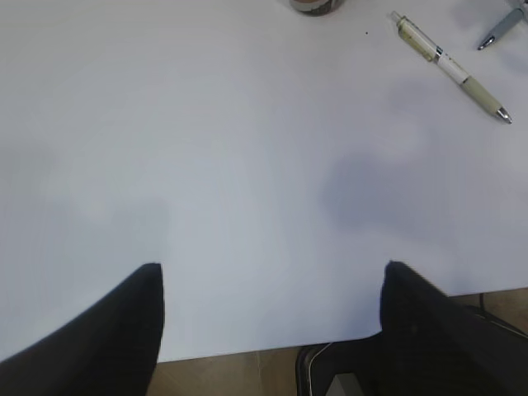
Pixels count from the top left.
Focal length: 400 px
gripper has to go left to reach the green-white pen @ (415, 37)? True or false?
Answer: false
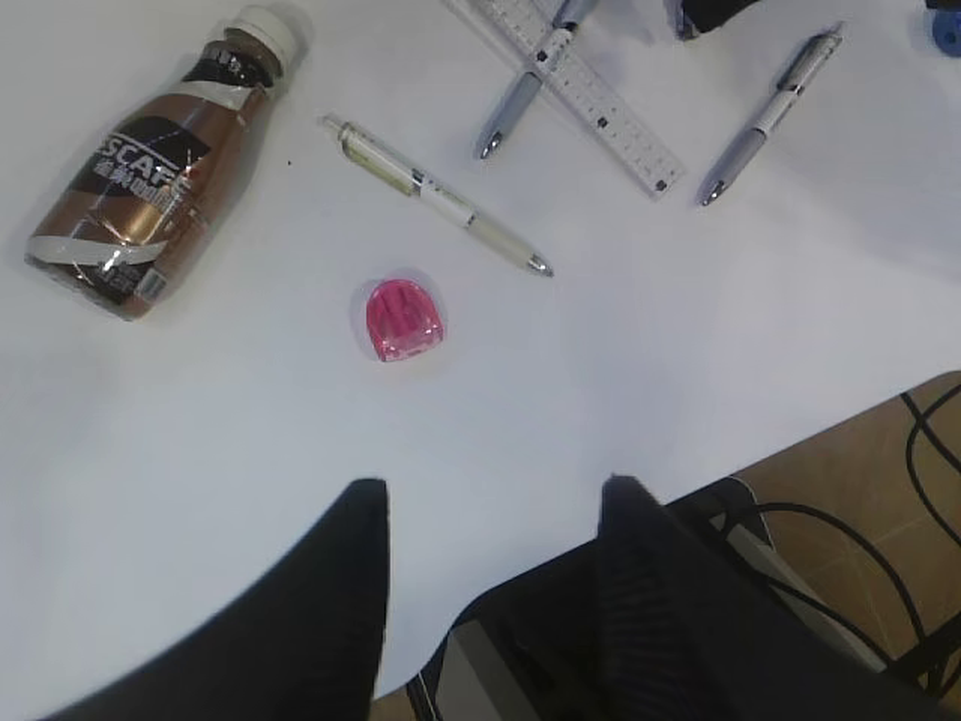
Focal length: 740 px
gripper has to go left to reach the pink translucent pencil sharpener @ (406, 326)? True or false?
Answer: true
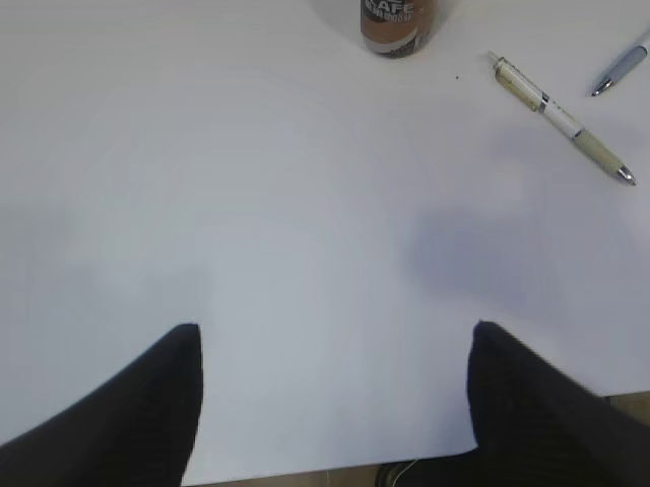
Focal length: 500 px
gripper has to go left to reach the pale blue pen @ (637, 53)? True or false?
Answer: false
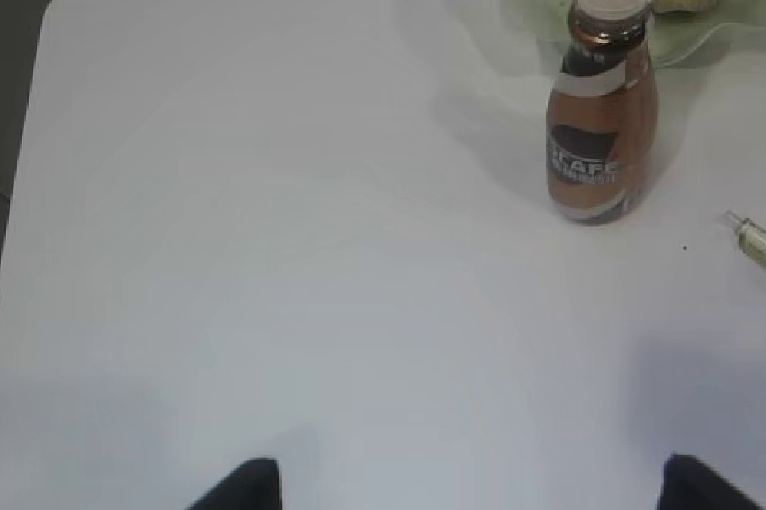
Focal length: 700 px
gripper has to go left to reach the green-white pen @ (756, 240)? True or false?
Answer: false
